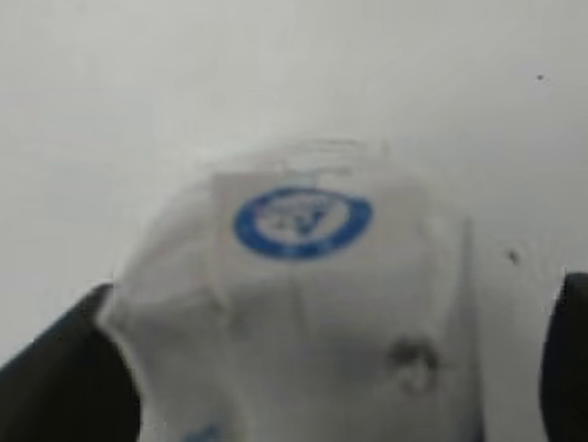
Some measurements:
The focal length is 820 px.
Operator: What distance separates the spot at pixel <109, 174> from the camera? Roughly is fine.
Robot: 17 centimetres.
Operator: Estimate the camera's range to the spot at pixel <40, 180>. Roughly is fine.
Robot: 17 centimetres.
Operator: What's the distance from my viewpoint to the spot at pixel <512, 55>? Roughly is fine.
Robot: 17 centimetres.
